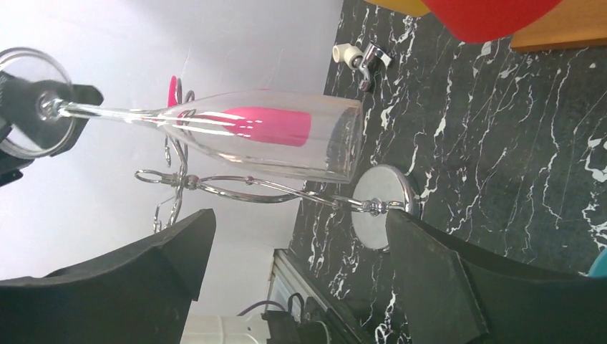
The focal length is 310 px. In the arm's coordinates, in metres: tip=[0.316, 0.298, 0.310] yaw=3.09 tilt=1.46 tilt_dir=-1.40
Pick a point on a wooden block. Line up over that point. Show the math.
Wooden block: pixel (572, 28)
Going straight down, the gripper lands at: (587, 257)
Gap right in the image ≈ 0.068 m (measured parallel to the ground, though from here the point appears left of the landing spot)
Gap up in the image ≈ 0.200 m
Image right, in the arm's axes = (cos(yaw), sin(yaw)) = (cos(3.09), sin(3.09)) = (-0.999, 0.052)
Image up, in the arm's axes = (-sin(yaw), cos(yaw)) = (-0.052, -0.999)
Move = gap right × image right + gap up × image up = 0.068 × (-0.999, 0.052) + 0.200 × (-0.052, -0.999) = (-0.078, -0.196) m
New position = tip + move = (0.316, 0.298) + (-0.078, -0.196) = (0.238, 0.102) m
Length of the move = √((-0.078)² + (-0.196)²) = 0.211 m
Already lined up (within 0.02 m)? 0.211 ≥ 0.02, so no
